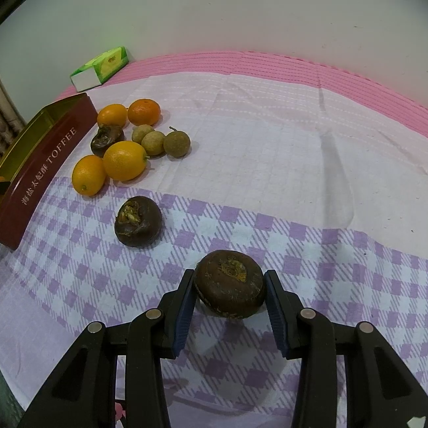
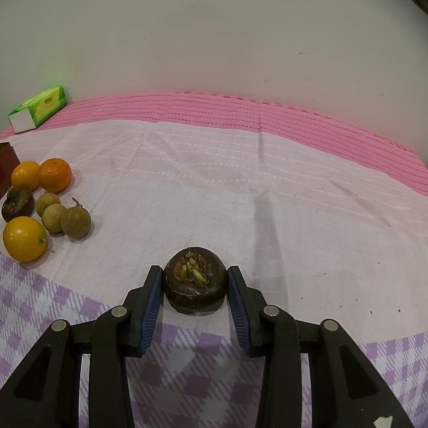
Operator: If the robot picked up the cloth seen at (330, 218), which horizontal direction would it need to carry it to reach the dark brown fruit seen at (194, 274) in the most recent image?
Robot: left
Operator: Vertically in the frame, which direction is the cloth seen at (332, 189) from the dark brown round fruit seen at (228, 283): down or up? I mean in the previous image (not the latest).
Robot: up
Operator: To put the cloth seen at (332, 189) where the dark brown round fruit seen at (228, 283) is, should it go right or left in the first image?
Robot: left
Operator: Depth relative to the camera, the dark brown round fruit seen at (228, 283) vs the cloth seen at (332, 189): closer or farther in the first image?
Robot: closer
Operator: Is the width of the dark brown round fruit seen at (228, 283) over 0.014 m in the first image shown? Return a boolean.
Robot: True
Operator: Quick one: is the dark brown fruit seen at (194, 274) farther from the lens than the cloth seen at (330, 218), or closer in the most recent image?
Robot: closer
